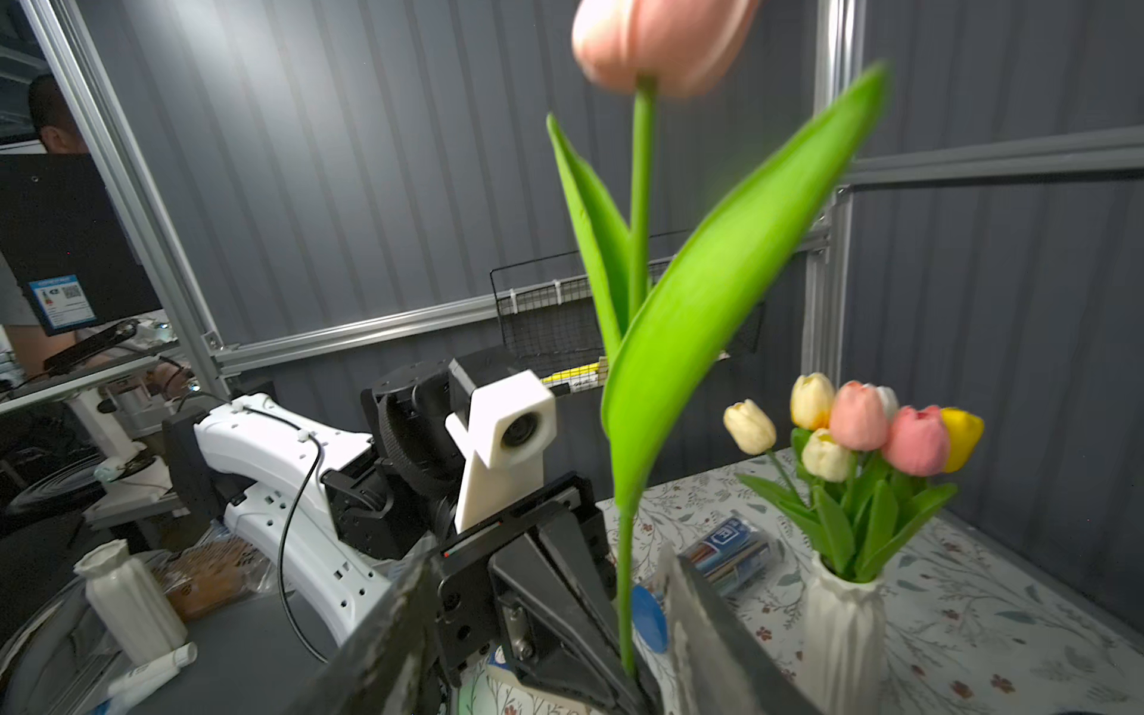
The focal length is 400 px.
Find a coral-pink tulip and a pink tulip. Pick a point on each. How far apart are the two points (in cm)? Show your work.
Coral-pink tulip: at (915, 450), depth: about 27.3 cm
Pink tulip: at (860, 425), depth: about 28.0 cm
Difference across the image: about 3.6 cm
Depth difference = 28.0 - 27.3 = 0.7 cm
Distance = sqrt(difference across the image^2 + depth difference^2) = sqrt(3.6^2 + 0.7^2) = 3.7 cm
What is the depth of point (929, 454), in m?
0.268
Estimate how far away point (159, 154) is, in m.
0.524
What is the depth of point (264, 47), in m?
0.509
